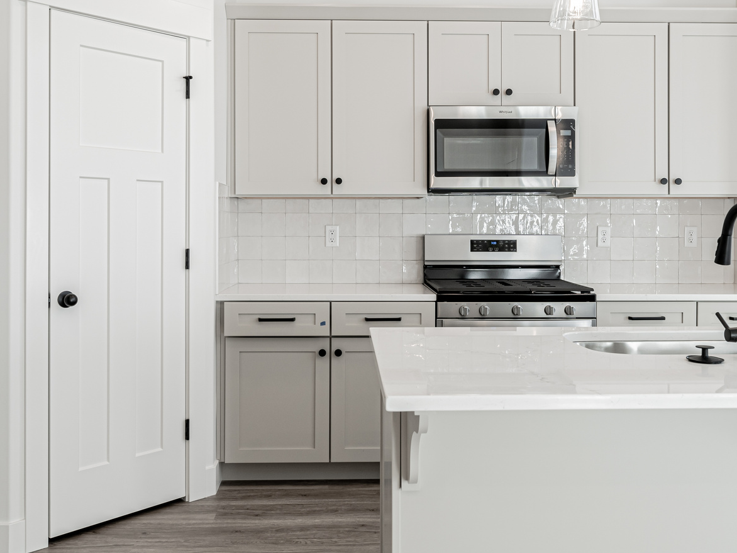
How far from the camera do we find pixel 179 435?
316 cm

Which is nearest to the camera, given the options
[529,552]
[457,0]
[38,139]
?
[529,552]

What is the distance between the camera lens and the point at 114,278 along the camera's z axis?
287 cm

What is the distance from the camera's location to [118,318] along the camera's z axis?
2.90 metres

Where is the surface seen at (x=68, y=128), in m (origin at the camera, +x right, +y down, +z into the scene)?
(-1.12, -0.55, 2.68)

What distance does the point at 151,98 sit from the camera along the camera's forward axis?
2.93 metres

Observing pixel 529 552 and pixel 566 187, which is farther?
pixel 566 187

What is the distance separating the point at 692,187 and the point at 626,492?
2.44 meters

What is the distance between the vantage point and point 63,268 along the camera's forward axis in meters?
2.72

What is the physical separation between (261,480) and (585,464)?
2143 mm

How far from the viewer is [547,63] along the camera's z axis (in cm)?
359

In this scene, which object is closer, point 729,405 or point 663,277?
point 729,405

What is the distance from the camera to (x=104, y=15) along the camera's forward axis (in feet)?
8.95

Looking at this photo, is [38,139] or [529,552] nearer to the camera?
[529,552]

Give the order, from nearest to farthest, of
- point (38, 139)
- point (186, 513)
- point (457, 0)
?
point (38, 139) → point (186, 513) → point (457, 0)

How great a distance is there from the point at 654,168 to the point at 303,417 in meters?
2.13

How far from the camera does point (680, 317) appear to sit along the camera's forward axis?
3456 mm

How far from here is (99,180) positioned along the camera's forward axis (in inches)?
109

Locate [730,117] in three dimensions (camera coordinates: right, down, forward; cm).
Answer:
(183, -80, 363)

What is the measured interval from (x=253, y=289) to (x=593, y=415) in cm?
217

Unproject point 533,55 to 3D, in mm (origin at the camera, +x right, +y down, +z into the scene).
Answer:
(828, -1110, 3579)

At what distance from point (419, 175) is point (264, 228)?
2.95 feet

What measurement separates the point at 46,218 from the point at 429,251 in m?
1.95
